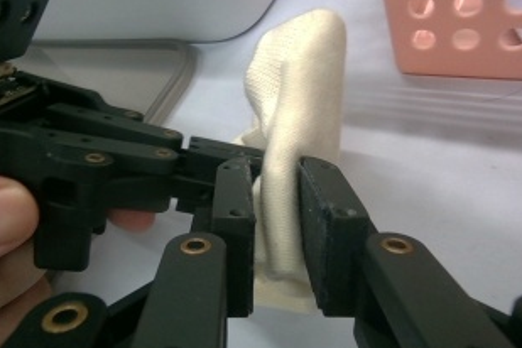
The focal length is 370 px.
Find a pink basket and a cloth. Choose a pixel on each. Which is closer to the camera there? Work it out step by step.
Pink basket: at (487, 22), depth ≈ 12.7 cm
Cloth: at (294, 73), depth ≈ 9.4 cm
Comparison: 9.4 < 12.7
Closer to the camera: cloth
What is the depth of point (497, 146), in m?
0.13
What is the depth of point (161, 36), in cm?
26.4
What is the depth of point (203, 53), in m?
0.25
